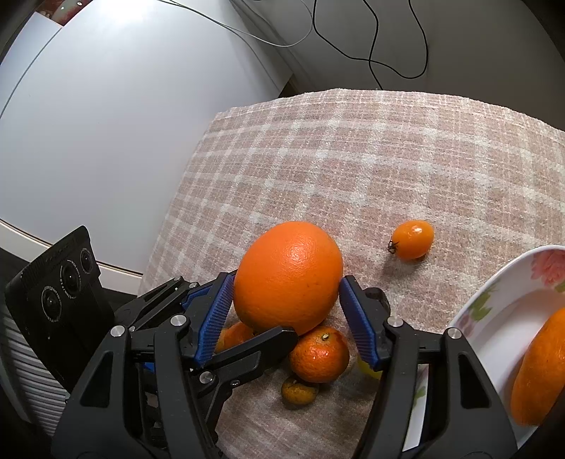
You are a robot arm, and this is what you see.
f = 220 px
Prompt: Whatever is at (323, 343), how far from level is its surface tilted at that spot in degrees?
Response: 48°

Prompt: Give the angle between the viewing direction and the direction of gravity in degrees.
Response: 37°

